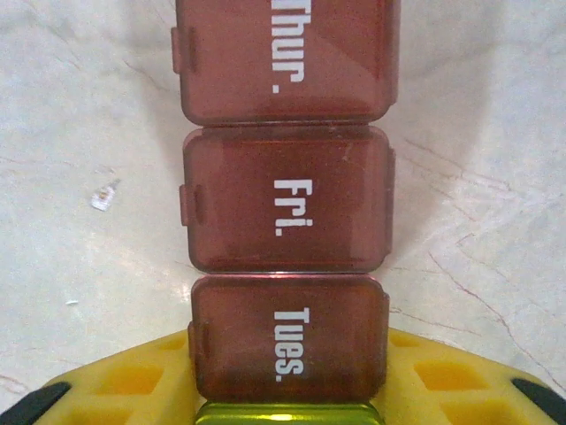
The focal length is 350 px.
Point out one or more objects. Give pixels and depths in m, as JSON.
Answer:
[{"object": "tiny white scrap", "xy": [104, 195], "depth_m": 0.101}, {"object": "containers", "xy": [287, 204], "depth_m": 0.065}]

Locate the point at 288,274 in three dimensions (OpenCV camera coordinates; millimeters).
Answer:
(2, 12, 67)

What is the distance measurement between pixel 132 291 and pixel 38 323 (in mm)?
33

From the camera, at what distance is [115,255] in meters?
0.103

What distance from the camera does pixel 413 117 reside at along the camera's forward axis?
0.091 m

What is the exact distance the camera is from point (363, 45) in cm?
6.0

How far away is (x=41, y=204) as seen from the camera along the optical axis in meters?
0.103

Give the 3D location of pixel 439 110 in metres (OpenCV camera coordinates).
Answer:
(0.042, -0.027, 0.091)

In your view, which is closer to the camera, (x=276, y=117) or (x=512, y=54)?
(x=276, y=117)

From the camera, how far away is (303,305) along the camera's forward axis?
6.8 cm

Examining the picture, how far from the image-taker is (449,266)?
0.095 metres

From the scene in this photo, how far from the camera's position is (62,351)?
0.108m

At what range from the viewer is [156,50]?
0.095 metres

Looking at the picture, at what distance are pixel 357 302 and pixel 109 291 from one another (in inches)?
3.01

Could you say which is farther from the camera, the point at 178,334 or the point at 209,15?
the point at 178,334

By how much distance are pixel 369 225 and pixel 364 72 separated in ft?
0.090

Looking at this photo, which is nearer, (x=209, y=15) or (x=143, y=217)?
(x=209, y=15)

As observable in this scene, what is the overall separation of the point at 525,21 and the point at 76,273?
0.463ft
